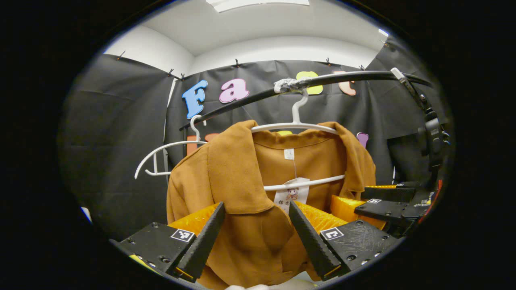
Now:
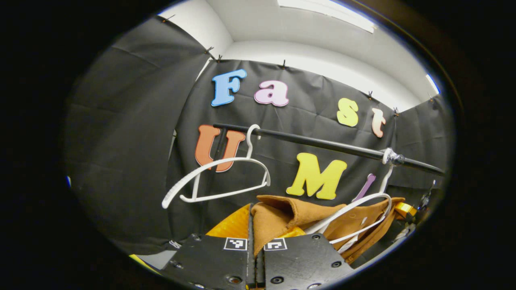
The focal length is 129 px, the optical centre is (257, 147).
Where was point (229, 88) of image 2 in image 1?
[197, 99]
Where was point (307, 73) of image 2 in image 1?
[259, 62]
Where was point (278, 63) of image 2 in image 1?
[232, 64]
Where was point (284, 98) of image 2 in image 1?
[245, 91]
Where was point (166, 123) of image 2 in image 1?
[155, 143]
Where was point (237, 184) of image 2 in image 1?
hidden
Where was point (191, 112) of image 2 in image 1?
[173, 129]
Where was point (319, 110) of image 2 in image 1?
hidden
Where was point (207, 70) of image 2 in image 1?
[176, 90]
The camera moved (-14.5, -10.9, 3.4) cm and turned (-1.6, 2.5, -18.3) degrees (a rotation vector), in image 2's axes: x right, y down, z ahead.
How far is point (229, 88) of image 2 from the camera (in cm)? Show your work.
Match in image 1: (197, 99)
Lens distortion: too large to triangulate
Depth by eye: about 76.6 cm
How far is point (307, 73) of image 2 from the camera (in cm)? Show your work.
Match in image 1: (259, 62)
Lens distortion: too large to triangulate
Depth by eye: about 74.9 cm
